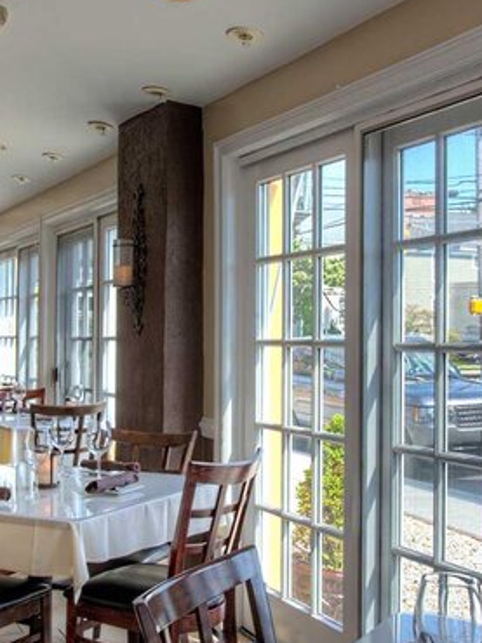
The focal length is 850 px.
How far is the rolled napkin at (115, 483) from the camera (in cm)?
323.2
